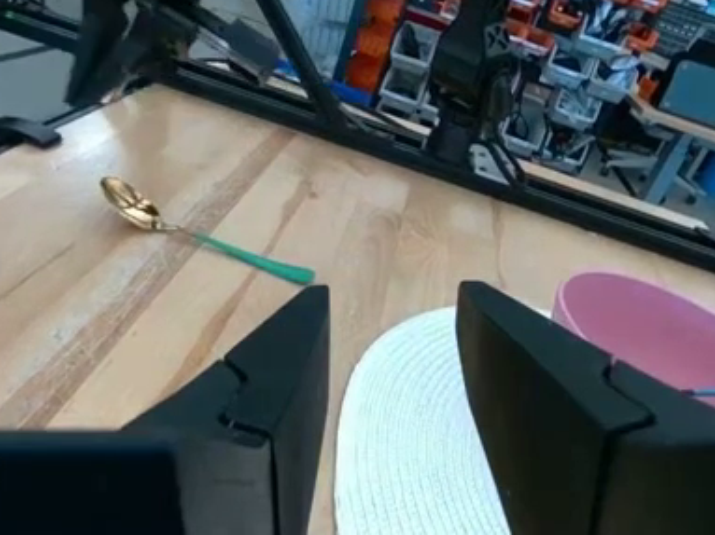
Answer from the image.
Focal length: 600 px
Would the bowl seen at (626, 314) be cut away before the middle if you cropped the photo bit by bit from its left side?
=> No.
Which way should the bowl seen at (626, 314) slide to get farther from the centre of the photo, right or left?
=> Right.
